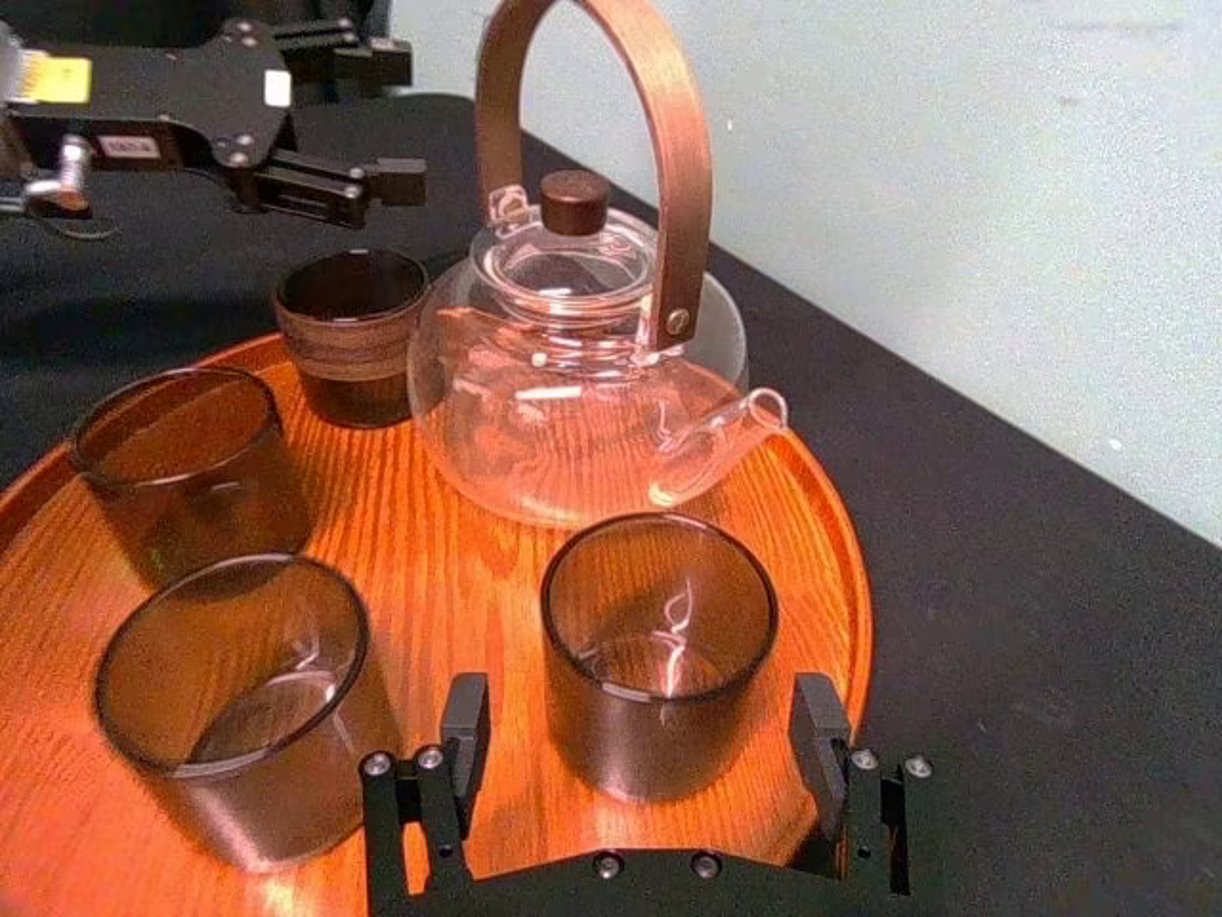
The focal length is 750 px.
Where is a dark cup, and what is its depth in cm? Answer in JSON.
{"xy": [340, 291], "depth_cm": 36.2}
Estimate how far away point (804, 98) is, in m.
0.426
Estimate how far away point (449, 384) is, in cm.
28.2
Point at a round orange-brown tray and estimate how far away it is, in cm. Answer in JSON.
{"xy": [447, 574], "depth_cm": 28.6}
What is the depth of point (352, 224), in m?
0.298
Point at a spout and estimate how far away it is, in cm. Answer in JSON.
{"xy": [701, 453], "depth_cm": 26.5}
